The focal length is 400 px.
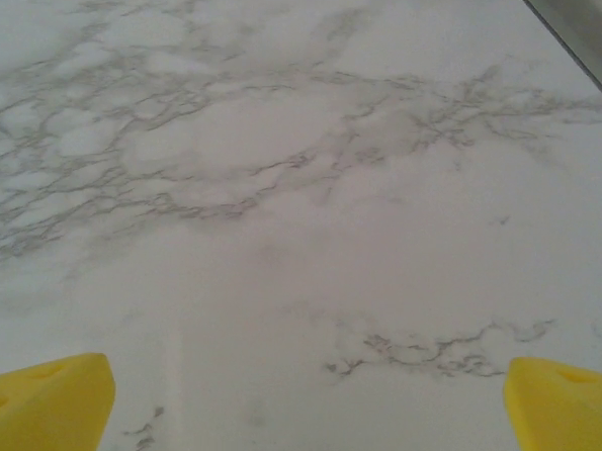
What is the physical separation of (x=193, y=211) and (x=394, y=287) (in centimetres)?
10.0

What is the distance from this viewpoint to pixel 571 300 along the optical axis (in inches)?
6.71

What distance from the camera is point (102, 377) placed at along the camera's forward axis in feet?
0.300

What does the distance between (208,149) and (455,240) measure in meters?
0.134

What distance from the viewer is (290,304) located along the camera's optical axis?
0.554 feet

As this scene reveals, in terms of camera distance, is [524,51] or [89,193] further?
[524,51]

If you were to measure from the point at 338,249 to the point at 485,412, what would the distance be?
0.283 ft

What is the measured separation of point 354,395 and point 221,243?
0.087m

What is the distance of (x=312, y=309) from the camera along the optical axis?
0.550 ft

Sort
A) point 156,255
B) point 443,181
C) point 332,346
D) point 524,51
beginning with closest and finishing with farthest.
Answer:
point 332,346, point 156,255, point 443,181, point 524,51

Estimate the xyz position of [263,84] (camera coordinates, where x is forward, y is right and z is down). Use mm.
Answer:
(240, -23, -85)

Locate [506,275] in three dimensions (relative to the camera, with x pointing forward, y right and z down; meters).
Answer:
(0.177, 0.092, 0.022)

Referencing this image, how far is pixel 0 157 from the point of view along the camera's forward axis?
0.209 meters

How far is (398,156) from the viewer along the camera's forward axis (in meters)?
0.212

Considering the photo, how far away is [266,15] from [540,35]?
190 millimetres

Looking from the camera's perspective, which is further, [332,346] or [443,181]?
[443,181]

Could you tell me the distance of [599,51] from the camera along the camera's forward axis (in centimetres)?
26.8

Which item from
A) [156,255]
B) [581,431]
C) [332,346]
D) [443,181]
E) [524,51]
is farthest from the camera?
[524,51]

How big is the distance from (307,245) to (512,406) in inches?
4.28

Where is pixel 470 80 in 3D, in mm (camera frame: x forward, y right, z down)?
(244, 106, -90)

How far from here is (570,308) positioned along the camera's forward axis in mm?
169

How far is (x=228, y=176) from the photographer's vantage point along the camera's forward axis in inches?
8.02

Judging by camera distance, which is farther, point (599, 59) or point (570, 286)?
point (599, 59)
